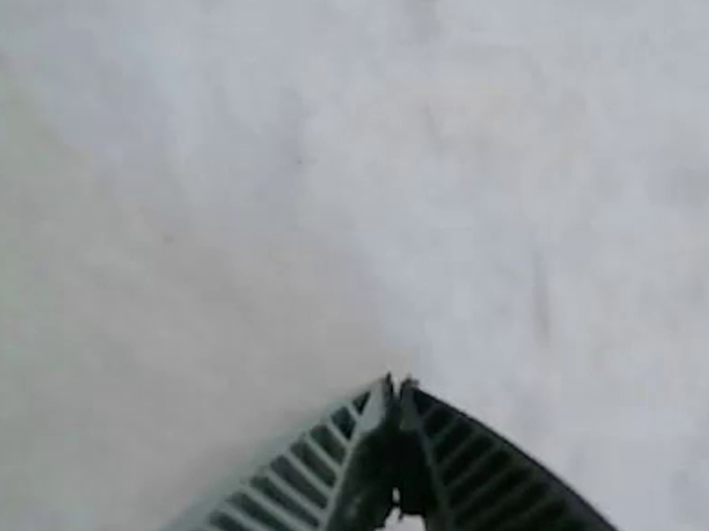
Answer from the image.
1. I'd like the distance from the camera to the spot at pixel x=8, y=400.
141 millimetres
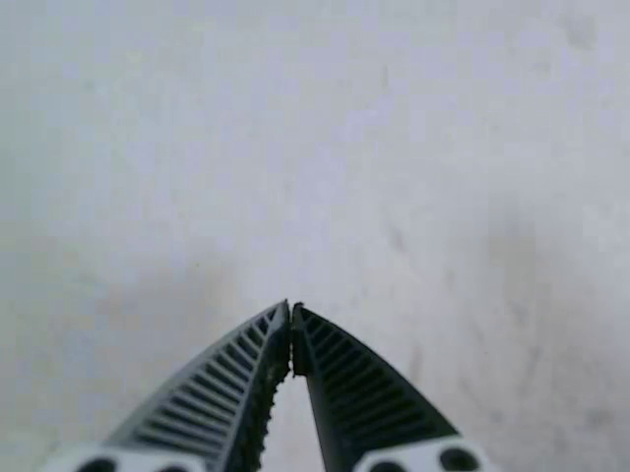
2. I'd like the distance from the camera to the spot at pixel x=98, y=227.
162 millimetres
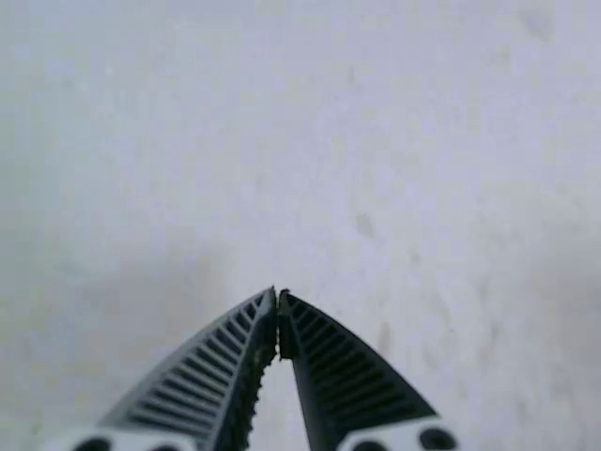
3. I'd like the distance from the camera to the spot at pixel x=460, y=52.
194 millimetres
